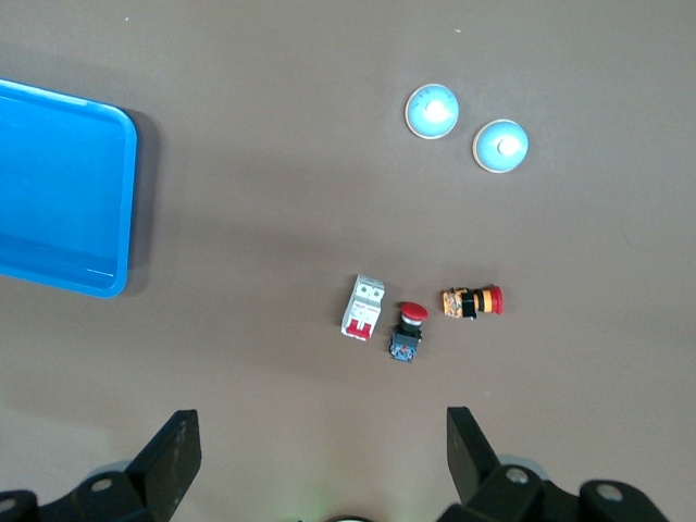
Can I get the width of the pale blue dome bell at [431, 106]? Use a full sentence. The pale blue dome bell at [431, 106] is roughly 0.061 m across.
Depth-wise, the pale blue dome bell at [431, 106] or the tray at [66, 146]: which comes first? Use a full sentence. From the camera's viewpoint, the closer of the pale blue dome bell at [431, 106] and the tray at [66, 146] is the pale blue dome bell.
